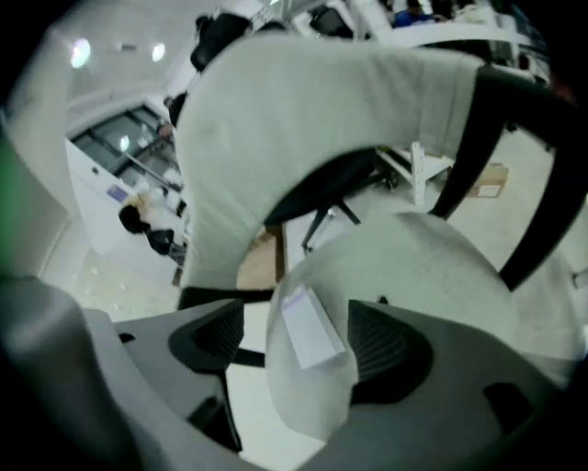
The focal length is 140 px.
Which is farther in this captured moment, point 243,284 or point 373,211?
point 243,284

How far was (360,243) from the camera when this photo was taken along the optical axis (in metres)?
0.24

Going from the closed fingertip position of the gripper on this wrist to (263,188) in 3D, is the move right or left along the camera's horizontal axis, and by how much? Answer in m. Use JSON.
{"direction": "left", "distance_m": 0.054}

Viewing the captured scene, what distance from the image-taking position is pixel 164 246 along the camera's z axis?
1.80 metres

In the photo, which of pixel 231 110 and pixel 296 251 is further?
pixel 296 251

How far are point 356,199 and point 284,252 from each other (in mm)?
615

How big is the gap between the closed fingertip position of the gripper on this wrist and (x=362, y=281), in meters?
0.16

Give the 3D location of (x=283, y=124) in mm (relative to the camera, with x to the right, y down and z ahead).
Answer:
(-16, -166, 179)

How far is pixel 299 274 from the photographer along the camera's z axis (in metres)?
0.32

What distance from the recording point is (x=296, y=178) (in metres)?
0.25

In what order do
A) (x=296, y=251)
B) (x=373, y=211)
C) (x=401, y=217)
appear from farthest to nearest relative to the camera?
(x=296, y=251), (x=373, y=211), (x=401, y=217)

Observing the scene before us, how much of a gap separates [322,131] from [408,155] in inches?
22.90

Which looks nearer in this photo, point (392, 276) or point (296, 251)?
point (392, 276)

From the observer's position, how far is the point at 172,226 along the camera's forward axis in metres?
2.26

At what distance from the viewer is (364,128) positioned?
0.508 ft

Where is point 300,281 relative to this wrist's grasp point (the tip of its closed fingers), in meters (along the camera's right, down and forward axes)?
(0.022, 0.054, 0.194)

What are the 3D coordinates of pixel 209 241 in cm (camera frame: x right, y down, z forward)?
(-17.7, 1.8, 26.5)

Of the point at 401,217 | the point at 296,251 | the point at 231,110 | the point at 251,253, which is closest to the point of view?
the point at 231,110

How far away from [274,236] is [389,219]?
0.86 meters

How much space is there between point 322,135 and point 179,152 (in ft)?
0.88

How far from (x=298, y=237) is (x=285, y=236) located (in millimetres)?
137

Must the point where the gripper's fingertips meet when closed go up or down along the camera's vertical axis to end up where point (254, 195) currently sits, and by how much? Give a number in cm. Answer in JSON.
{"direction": "up", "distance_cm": 12.9}

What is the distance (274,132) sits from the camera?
19.0cm

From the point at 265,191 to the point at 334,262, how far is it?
0.649 ft

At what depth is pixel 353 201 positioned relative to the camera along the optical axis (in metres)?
0.81

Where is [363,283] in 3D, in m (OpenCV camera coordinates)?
(0.112, 0.082, 0.202)

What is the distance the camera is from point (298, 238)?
991 millimetres
